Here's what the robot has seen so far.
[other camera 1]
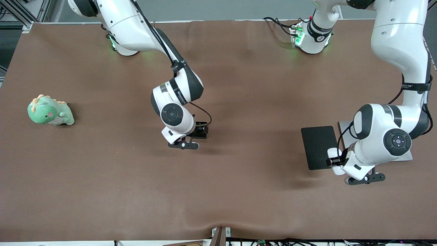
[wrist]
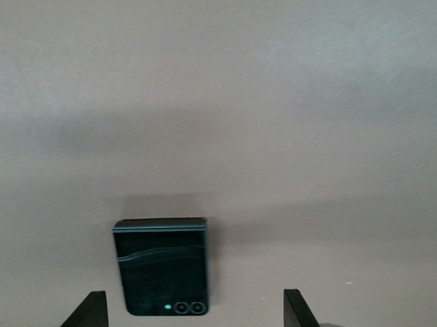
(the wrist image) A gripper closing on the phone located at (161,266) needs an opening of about 6.8 cm.
